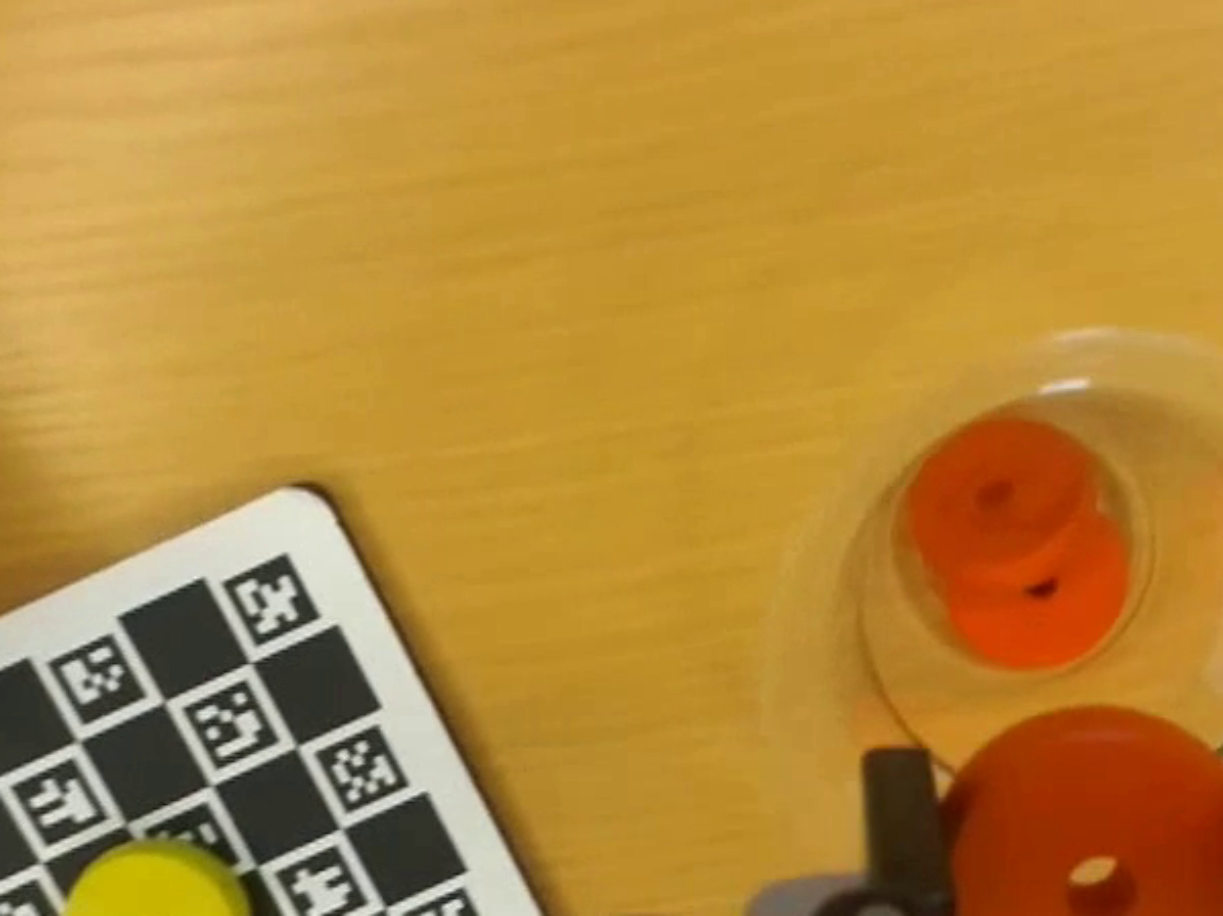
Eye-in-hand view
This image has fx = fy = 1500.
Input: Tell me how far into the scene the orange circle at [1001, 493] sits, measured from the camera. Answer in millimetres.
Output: 292 millimeters.
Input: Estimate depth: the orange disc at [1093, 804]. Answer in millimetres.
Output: 163 millimeters.
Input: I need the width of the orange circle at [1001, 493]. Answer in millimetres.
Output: 37 millimeters.
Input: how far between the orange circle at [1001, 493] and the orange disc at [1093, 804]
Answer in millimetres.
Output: 138 millimeters.
